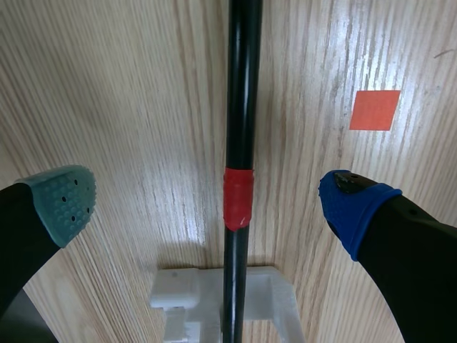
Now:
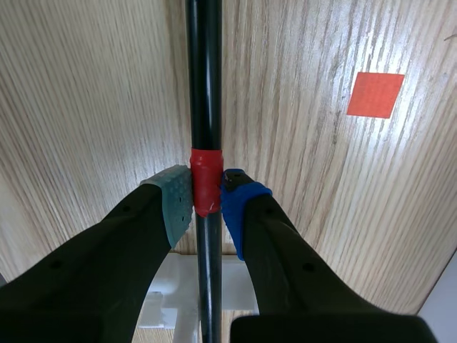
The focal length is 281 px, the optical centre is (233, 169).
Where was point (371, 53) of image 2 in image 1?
[368, 74]
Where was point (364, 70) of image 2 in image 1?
[363, 89]
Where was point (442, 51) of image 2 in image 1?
[433, 67]
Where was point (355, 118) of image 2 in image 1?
[357, 132]
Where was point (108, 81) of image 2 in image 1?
[128, 113]
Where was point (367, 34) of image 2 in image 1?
[363, 57]
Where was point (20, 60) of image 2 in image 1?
[49, 100]
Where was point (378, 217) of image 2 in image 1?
hidden
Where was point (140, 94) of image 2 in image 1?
[157, 123]
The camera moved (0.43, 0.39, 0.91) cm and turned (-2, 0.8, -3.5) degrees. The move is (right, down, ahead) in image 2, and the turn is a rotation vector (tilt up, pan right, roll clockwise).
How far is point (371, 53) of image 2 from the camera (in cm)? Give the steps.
Match in image 1: (368, 74)
Lens distortion: small
With the camera's turn undone = (368, 74) rotated by (2, -0.8, 3.5) degrees = (371, 72)
Disparity in y = 72 − 53 = 19 px
Pixels from centre = 72 − 169 = -97 px
Depth = (focal length × move down − pixels from centre × move ahead) / disparity = (281 × 0.39 − (-97) × 0.91) / 19 = (109.59 − (-88.27)) / 19 = 197.86 / 19 = 10.4 cm
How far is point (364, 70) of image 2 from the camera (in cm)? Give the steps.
Match in image 1: (363, 89)
Lens distortion: small
With the camera's turn undone = (363, 89) rotated by (2, -0.8, 3.5) degrees = (364, 87)
Disparity in y = 87 − 70 = 17 px
Pixels from centre = 87 − 169 = -82 px
Depth = (focal length × move down − pixels from centre × move ahead) / disparity = (281 × 0.39 − (-82) × 0.91) / 17 = (109.59 − (-74.62)) / 17 = 184.21 / 17 = 10.8 cm
